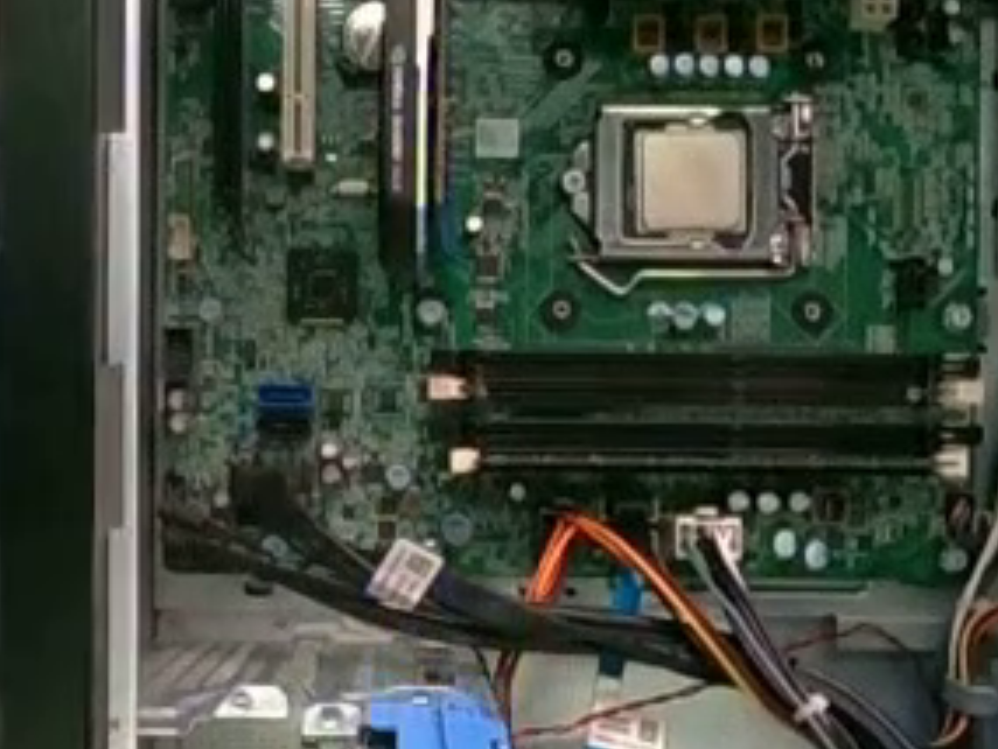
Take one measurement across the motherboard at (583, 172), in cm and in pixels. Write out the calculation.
Physical size ≈ 24.4 cm
Edge pixels: (160, 163), (979, 181)
Size in the image = √((979 − 160)² + (181 − 163)²) = 819 px
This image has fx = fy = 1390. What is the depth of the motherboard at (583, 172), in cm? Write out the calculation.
Distance = focal length × physical size ÷ size in the image = 1390 × 24.4 ÷ 819 = 41.4 cm
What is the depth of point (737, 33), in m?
0.409
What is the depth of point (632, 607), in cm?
37.5
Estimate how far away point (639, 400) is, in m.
0.406
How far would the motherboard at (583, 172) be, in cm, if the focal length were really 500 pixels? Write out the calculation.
Distance = focal length × physical size ÷ size in the image = 500 × 24.4 ÷ 819 = 14.9 cm
